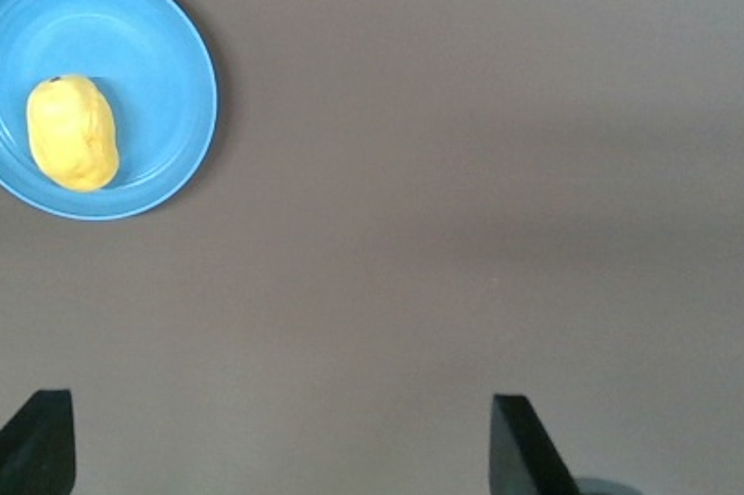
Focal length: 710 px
If the gripper must move away from the potato, should it shift left or right in this view?
1. right 2. left
1.
If you stood behind the camera looking the way it points, which hand would be on the side of the potato: right or left?
1. left 2. right
1.
